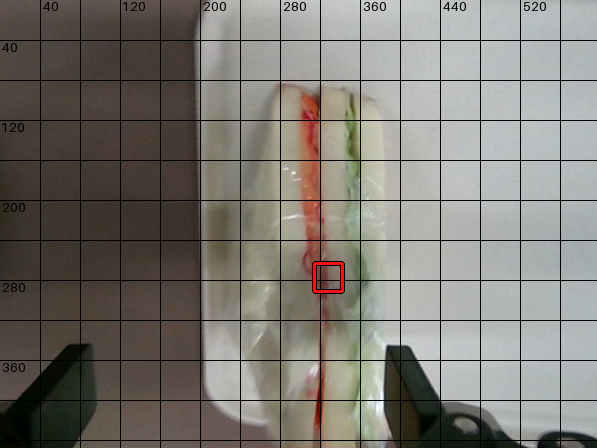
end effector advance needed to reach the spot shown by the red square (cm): 3
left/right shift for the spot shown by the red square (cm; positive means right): +3
